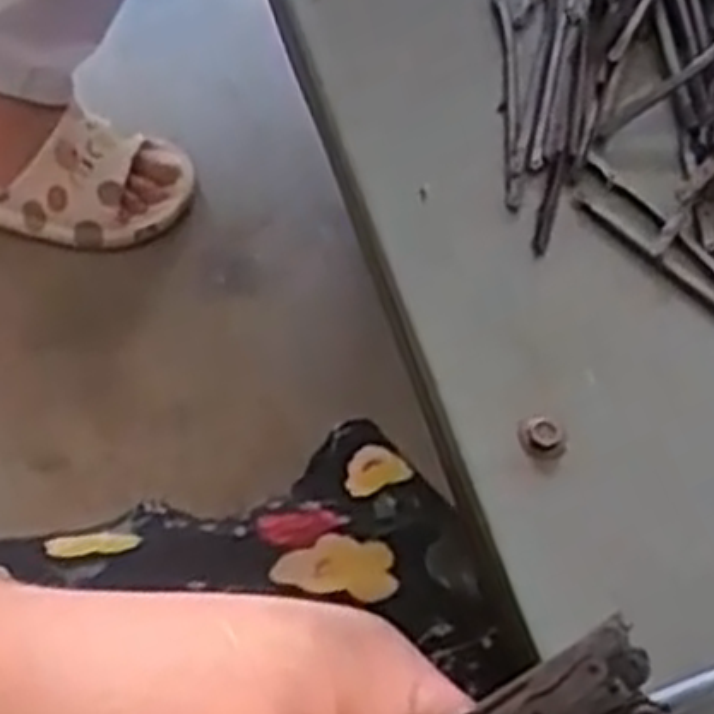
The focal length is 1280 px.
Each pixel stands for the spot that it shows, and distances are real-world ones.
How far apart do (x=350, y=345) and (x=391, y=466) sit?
475 millimetres

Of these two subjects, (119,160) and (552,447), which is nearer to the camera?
(552,447)

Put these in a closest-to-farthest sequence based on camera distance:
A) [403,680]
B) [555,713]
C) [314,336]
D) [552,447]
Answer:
1. [555,713]
2. [403,680]
3. [552,447]
4. [314,336]

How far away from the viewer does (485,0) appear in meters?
0.448

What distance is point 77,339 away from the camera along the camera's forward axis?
962mm

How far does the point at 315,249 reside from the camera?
101.2 cm

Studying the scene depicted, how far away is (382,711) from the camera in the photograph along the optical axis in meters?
0.224

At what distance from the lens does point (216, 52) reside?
1113 millimetres

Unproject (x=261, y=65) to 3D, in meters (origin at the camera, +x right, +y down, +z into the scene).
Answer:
(-0.083, -0.253, 1.105)

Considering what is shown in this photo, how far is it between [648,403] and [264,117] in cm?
76.8

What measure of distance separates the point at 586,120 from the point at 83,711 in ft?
0.930

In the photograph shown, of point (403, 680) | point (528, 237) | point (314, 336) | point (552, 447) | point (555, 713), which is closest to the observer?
point (555, 713)

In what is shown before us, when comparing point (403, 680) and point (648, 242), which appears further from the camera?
point (648, 242)

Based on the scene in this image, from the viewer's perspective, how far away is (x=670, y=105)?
1.382 feet

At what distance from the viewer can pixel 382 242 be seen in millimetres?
407

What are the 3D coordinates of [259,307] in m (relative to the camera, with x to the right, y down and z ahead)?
(-0.073, -0.037, 0.954)

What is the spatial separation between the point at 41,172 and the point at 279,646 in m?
0.784

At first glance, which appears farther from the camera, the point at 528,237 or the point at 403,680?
the point at 528,237

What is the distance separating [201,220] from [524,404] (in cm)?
68.0

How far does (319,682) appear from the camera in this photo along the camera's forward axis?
0.218 meters

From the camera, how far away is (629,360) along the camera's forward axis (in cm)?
38.0

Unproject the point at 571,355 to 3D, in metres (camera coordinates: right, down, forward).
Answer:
(0.063, -0.001, 0.380)
